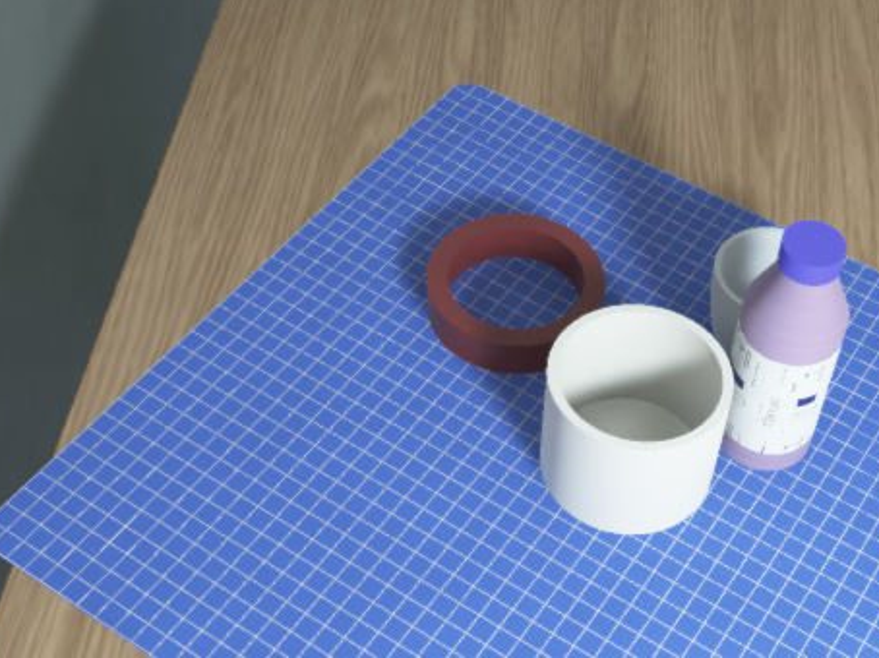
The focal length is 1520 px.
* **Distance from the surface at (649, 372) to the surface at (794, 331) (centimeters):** 10.7 centimetres
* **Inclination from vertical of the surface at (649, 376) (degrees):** 0 deg
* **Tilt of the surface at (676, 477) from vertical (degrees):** 0 deg
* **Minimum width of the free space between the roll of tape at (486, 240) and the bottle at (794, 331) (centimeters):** 8.2 centimetres
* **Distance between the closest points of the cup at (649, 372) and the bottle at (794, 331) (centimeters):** 0.6 centimetres
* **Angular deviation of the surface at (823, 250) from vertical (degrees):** 90 deg
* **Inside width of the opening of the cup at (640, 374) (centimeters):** 8.1 centimetres
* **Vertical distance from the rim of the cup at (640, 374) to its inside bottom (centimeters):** 7.0 centimetres
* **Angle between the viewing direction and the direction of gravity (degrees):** 40 deg
